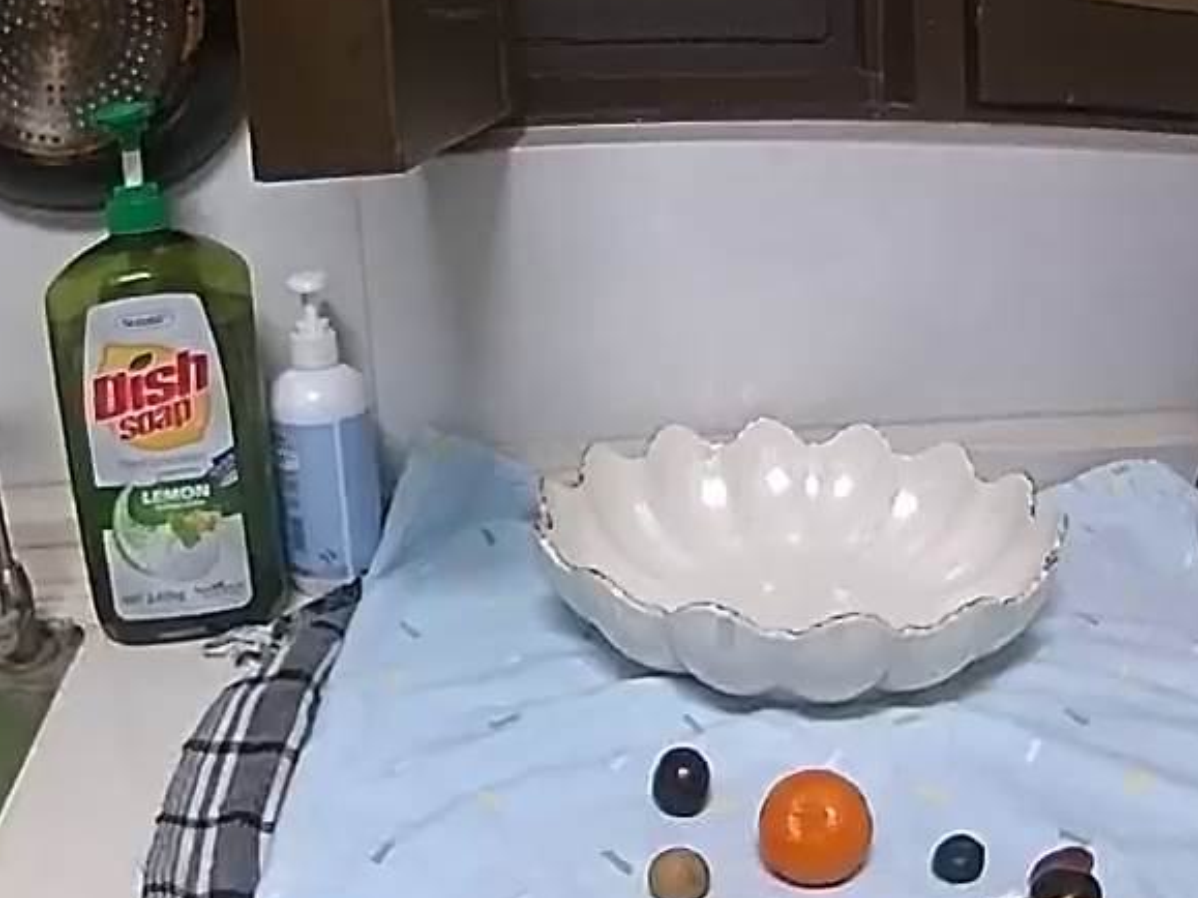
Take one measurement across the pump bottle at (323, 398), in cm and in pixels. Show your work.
Physical size ≈ 17.9 cm
Endpoints: (310, 271), (343, 580)
Apparent size = sqrt((343 - 310)^2 + (580 - 271)^2) = 311 px
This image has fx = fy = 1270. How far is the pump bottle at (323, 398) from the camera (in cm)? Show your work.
Depth = focal length * physical size / apparent size = 1270 * 17.9 / 311 = 73.1 cm
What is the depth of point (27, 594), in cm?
72.3
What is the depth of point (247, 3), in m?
0.434
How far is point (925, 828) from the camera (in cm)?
48.8
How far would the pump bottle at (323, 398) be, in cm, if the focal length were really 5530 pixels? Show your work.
Depth = focal length * physical size / apparent size = 5530 * 17.9 / 311 = 318.3 cm
